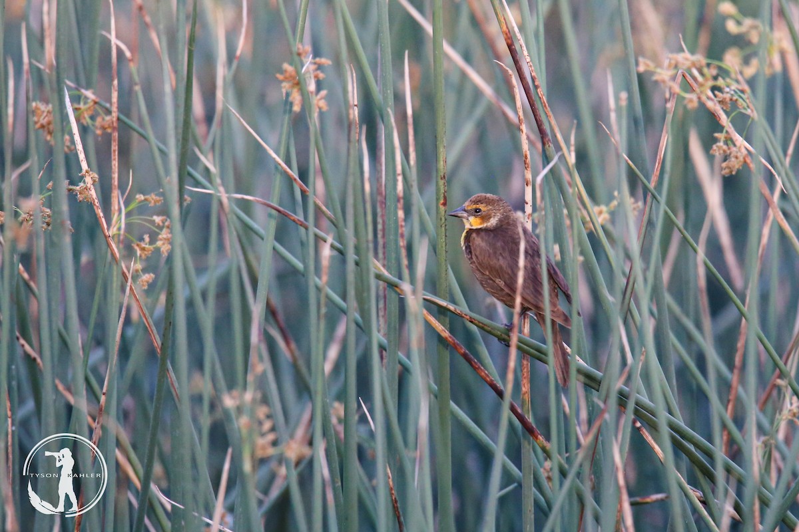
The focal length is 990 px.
- the perched bird at pixel (503, 266) width, estimated (cm): 6.1
- sensor-to-perched bird at pixel (503, 266) distance (cm): 85.8
